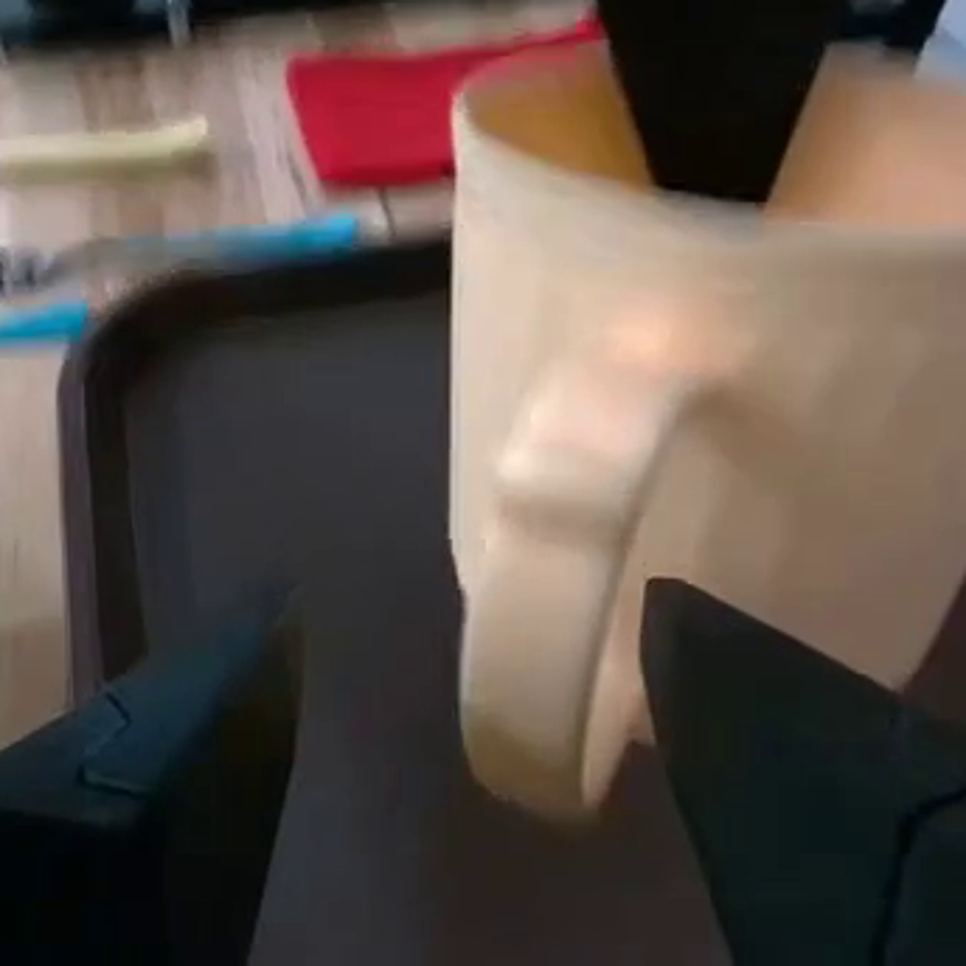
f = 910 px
Q: To push the tray at x=256, y=380 out of the shot without it ever being centred, should the camera turn right or left?
A: right
Q: To slide the tray at x=256, y=380 away from the centre of the photo, which side of it should you push on, left or right?
A: right
Q: Turning the picture 90 degrees clockwise into portrait, which half would hold the cream mug, the top or bottom?
A: bottom
